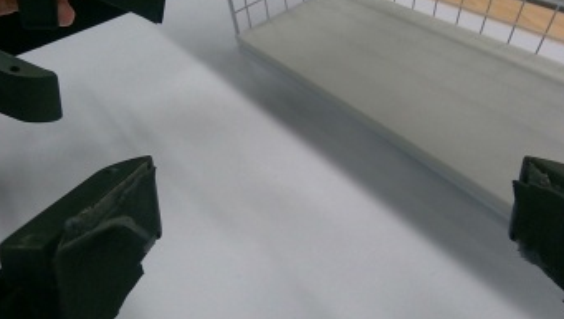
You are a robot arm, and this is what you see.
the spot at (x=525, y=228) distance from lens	8.1 cm.
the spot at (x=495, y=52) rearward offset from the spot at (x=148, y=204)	21.1 cm.
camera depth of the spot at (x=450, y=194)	23.2 cm.
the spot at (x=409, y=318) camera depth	18.8 cm.
